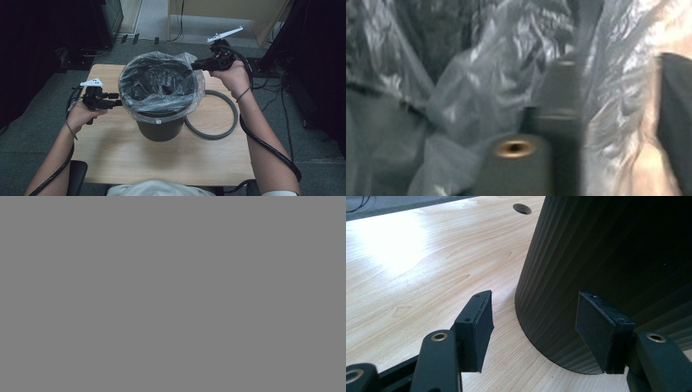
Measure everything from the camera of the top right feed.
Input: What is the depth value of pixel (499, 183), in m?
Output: approx. 0.064 meters
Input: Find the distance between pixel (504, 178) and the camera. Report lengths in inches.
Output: approx. 2.6 inches
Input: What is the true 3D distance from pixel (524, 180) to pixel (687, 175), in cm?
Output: approx. 3.5 centimeters
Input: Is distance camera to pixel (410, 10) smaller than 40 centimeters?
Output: yes
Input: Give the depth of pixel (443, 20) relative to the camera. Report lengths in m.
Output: approx. 0.254 meters
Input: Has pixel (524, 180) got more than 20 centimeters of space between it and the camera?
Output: no
